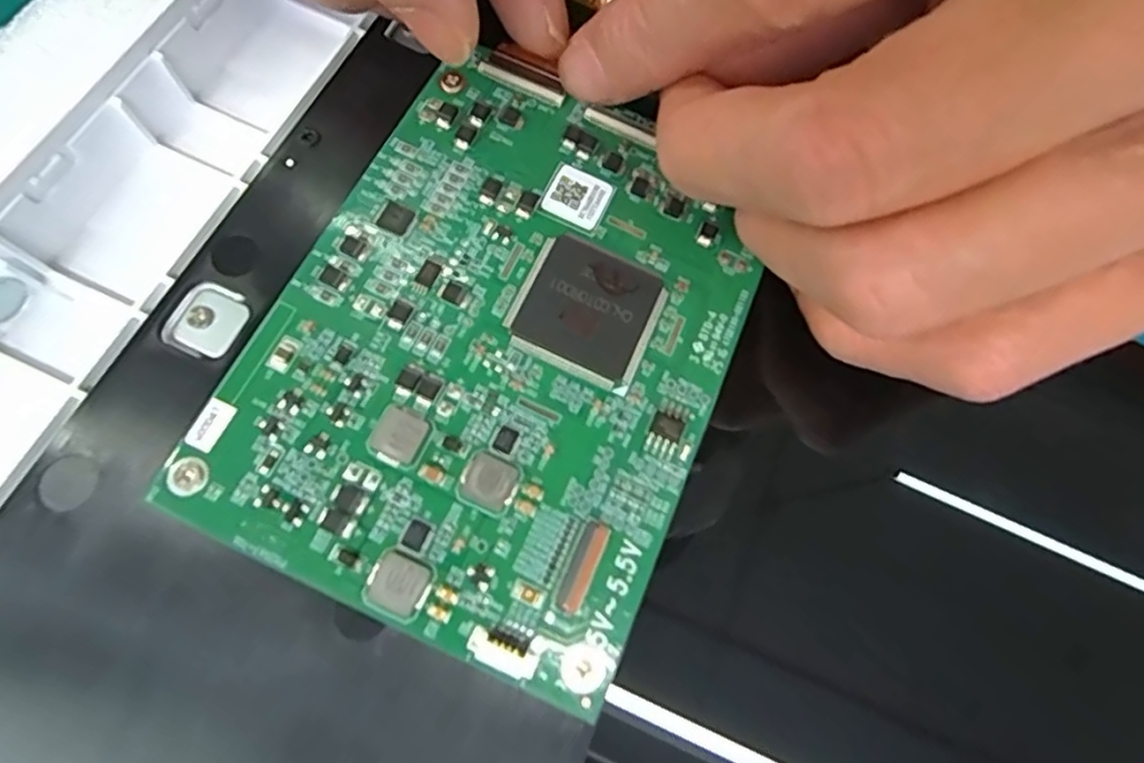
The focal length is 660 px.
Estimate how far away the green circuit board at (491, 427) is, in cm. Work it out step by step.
Edge pixels: (628, 110), (379, 621)
Actual size ≈ 9.3 cm
Size in the image = √((628 - 379)² + (621 - 110)²) = 568 px
Depth = focal length × actual size / size in the image = 660 × 9.3 / 568 = 10.8 cm
